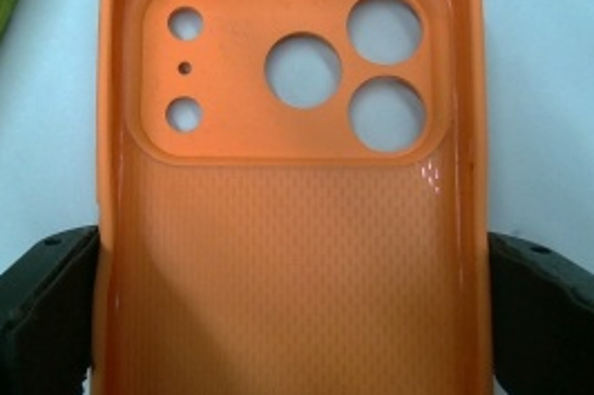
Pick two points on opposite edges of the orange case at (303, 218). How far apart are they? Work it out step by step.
Physical size ~ 6.6 cm
Opposite edges: (101, 218), (485, 218)
Apparent size = 485 - 101 = 384 px
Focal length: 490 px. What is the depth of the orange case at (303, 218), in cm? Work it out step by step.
Depth = focal length * physical size / apparent size = 490 * 6.6 / 384 = 8.4 cm
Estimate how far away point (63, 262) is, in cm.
7.5
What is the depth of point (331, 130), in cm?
9.0
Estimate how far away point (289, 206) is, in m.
0.089
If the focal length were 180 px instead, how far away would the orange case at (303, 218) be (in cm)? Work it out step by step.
Depth = focal length * physical size / apparent size = 180 * 6.6 / 384 = 3.1 cm
